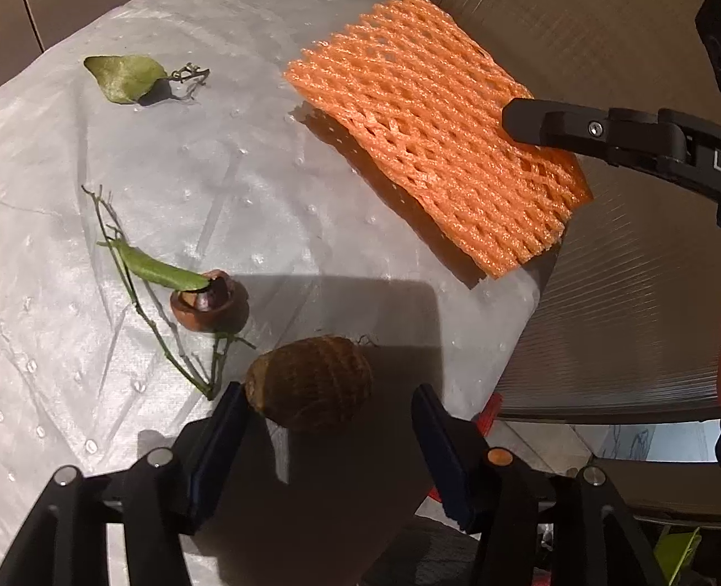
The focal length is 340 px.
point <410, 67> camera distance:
0.115 m.
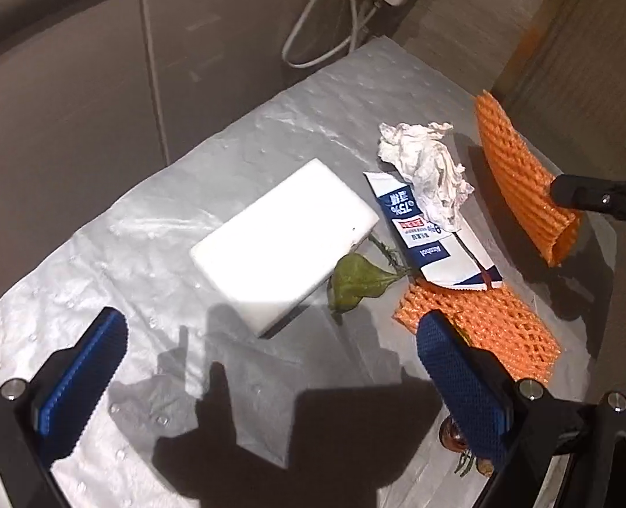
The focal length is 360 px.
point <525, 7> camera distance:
0.285 m.
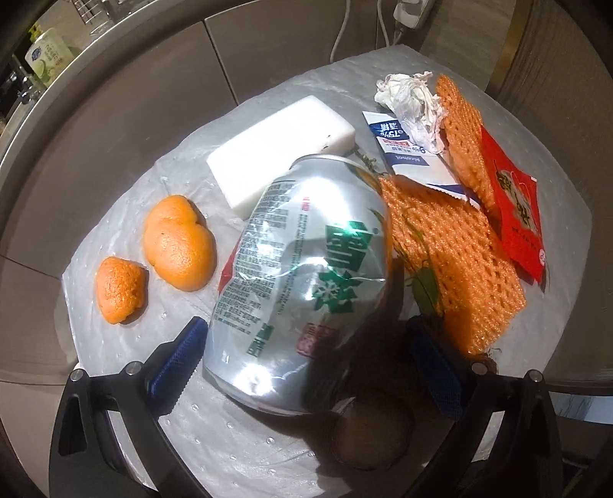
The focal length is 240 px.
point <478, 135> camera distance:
0.129 m.
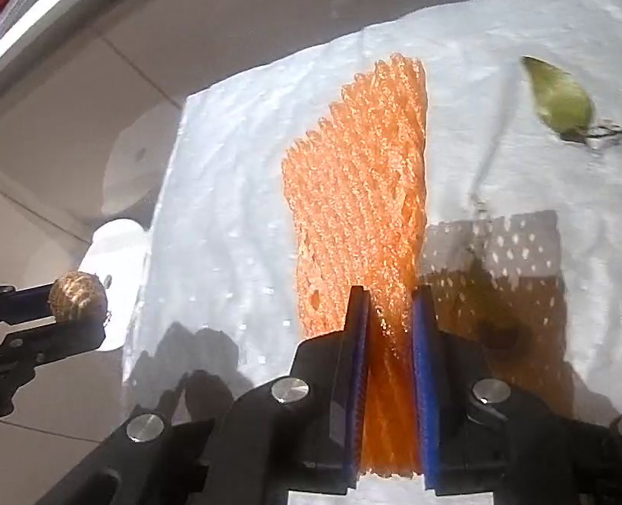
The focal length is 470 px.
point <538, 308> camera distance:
0.207 m.
